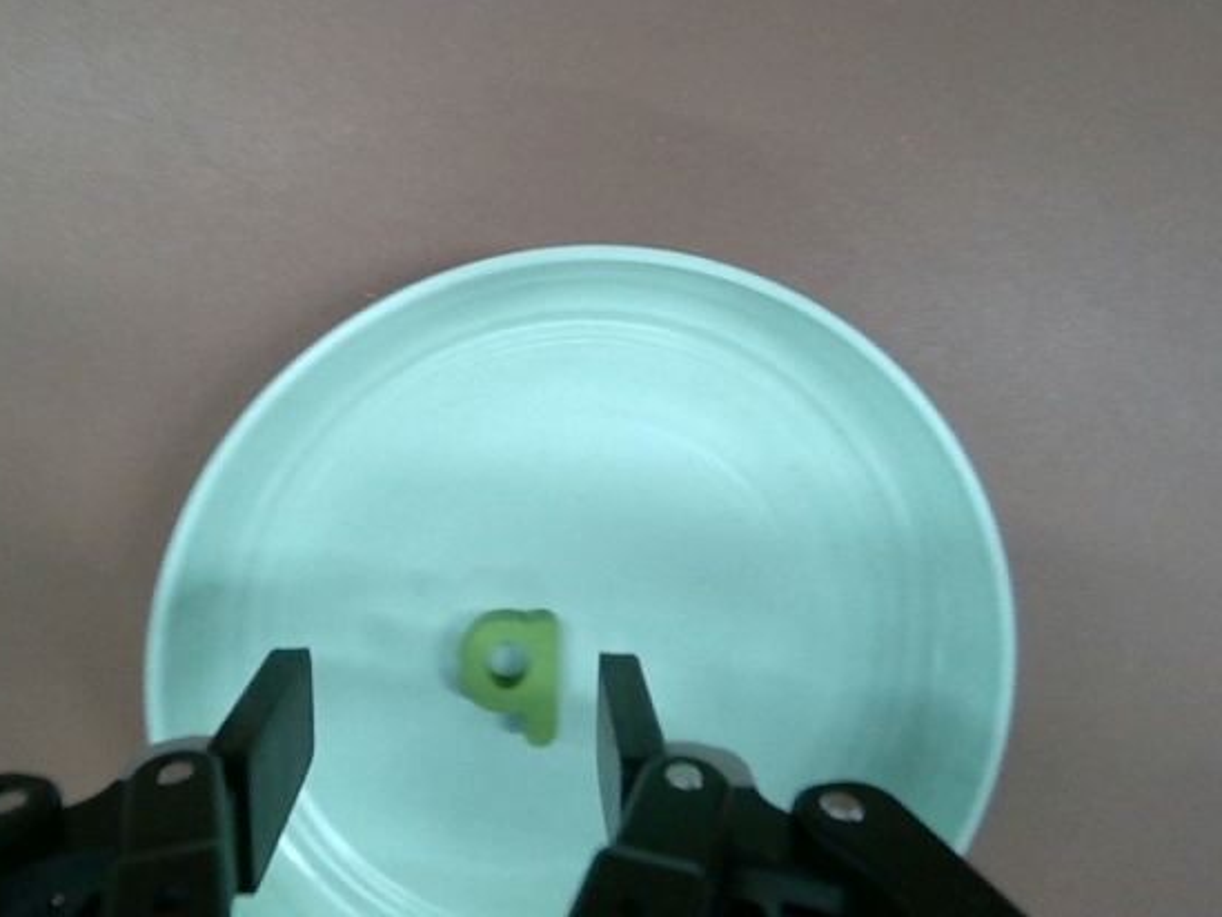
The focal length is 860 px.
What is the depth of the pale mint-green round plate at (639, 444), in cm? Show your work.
True size ~ 19.1 cm
Opposite edges: (147, 648), (986, 509)
Size in the image = sqrt((986 - 147)**2 + (648 - 509)**2) = 850 px
Distance from the camera = focal length * true size / size in the image = 860 * 19.1 / 850 = 19.3 cm
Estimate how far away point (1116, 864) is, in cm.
23.6
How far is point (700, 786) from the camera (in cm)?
11.2
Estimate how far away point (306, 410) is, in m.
0.19
